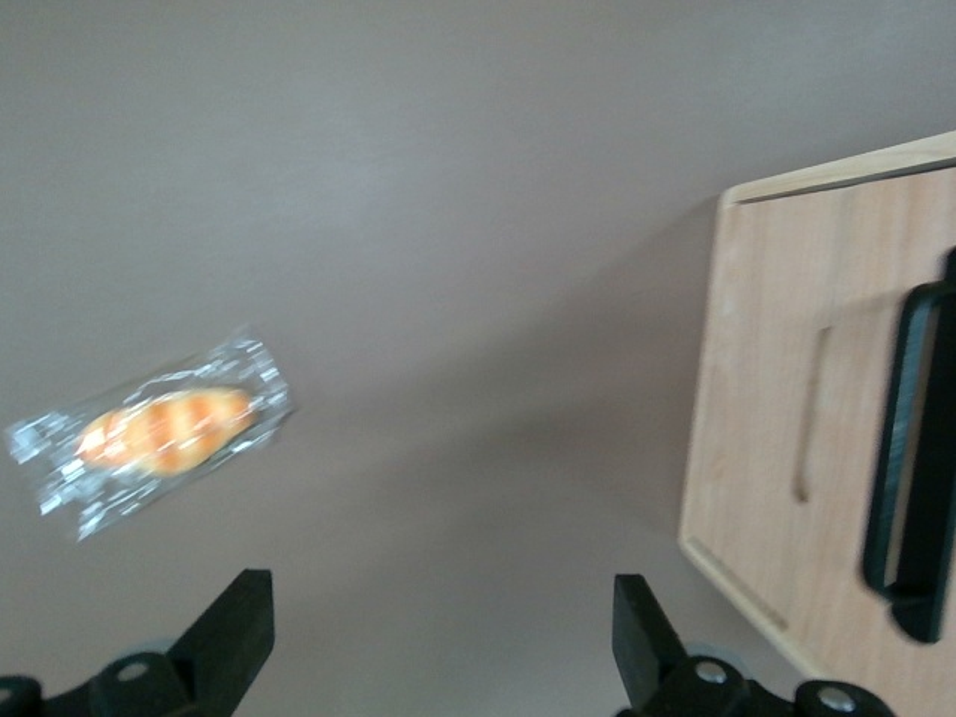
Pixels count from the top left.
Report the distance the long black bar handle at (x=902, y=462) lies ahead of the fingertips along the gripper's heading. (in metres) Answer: ~0.119 m.
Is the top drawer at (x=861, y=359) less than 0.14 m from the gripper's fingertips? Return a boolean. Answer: False
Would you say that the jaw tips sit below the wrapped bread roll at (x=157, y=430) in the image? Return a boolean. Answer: True.
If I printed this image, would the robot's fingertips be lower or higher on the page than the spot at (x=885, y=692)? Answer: Higher.
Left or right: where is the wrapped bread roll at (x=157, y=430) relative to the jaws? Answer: Left.
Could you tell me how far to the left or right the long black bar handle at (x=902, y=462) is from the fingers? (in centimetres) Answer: Right 22.1 cm.
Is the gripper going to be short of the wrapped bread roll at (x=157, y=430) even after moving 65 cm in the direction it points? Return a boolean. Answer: False
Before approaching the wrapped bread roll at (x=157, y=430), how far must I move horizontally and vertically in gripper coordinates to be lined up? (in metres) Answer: Left 0.228 m and down 0.039 m.
